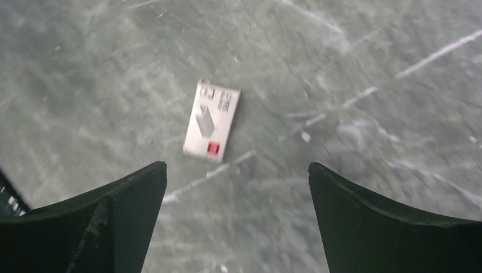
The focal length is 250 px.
Before I do anything, I need to know how wide the small white staple box at (216,99) is. Use a full sentence. To fit around the small white staple box at (216,99), the fingers should spread 1 inch.
How big is the small white staple box at (216,99) along its longest side? Use a full sentence. End to end, the small white staple box at (216,99) spans about 2 inches.
From this vantage point, how far off is the small white staple box at (216,99)? Use a full sentence. Judging by eye, the small white staple box at (216,99) is 7 inches from the camera.
